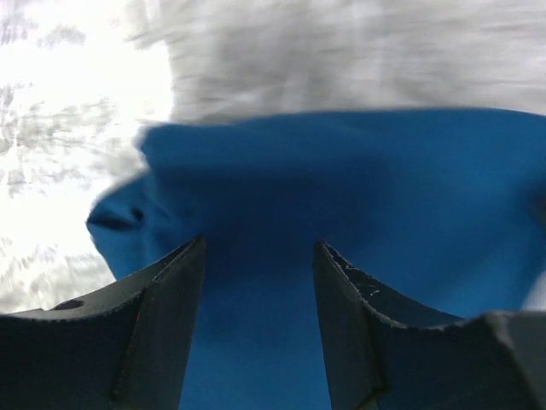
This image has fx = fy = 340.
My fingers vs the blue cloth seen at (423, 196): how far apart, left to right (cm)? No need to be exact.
Close to 8 centimetres right.
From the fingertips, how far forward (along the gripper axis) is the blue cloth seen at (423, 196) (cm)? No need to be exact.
3 centimetres along the approach axis.
